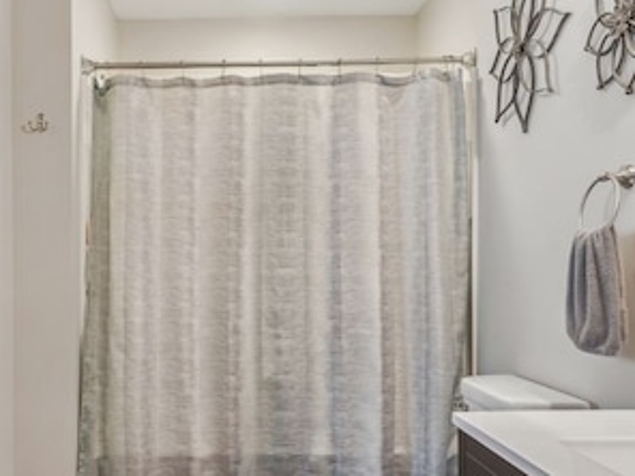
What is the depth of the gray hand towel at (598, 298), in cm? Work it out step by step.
Edges: (605, 225), (604, 356)
Actual size: about 30.7 cm
Size in pixels = sqrt((605 - 604)^2 + (356 - 225)^2) = 131 px
Focal length: about 700 px
Depth = focal length * actual size / size in pixels = 700 * 30.7 / 131 = 164.0 cm
